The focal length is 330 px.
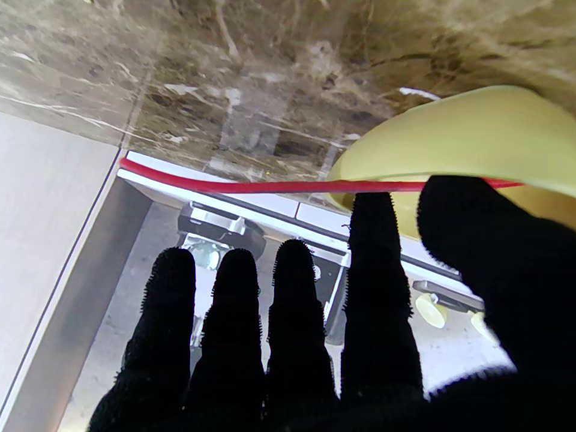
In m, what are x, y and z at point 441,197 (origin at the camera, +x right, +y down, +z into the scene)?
(0.038, -0.005, 0.079)

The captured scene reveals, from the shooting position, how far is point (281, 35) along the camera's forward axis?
11.1cm

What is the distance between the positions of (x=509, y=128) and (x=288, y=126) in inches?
4.57

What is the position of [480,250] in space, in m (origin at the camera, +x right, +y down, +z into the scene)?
(0.039, 0.007, 0.065)

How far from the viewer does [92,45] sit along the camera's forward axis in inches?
6.33

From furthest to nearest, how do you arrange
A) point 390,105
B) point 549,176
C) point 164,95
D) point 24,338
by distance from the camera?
point 24,338, point 164,95, point 390,105, point 549,176

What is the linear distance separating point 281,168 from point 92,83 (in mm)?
138

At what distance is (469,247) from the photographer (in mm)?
68

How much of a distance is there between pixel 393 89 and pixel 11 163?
459mm

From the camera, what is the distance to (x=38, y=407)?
1.228 ft

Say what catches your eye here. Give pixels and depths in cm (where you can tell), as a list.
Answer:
- red-handled scoop [264,186]
- bowl [498,138]: 8.3 cm

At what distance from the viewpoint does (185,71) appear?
15.6cm

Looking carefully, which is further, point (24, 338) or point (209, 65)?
point (24, 338)

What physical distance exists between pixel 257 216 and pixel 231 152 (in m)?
0.164

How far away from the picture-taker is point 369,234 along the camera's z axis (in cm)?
11.0

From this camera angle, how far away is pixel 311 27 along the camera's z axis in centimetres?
10.3

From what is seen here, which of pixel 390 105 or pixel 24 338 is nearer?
pixel 390 105

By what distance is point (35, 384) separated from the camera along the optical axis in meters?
0.377
